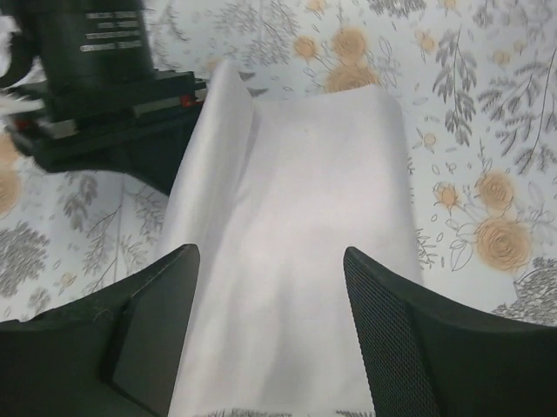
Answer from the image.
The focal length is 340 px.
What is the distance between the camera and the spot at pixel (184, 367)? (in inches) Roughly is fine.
8
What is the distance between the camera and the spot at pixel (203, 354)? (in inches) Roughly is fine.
9
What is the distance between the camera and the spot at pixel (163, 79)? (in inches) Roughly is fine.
7
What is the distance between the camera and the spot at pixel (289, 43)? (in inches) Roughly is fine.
12
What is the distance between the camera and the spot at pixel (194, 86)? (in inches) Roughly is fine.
8
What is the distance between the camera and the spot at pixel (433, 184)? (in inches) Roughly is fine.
11
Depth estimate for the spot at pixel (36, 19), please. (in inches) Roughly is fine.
6
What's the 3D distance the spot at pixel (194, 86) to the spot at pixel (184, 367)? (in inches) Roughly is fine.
7
